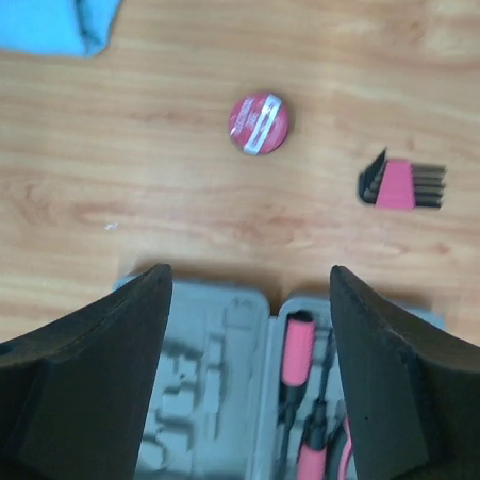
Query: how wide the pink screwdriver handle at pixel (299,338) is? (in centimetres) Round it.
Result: 2 cm
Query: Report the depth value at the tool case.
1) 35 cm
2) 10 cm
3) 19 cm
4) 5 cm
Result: 1
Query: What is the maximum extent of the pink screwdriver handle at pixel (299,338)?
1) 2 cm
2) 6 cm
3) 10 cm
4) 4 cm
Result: 2
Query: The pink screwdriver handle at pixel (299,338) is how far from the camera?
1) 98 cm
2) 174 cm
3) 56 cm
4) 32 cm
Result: 4
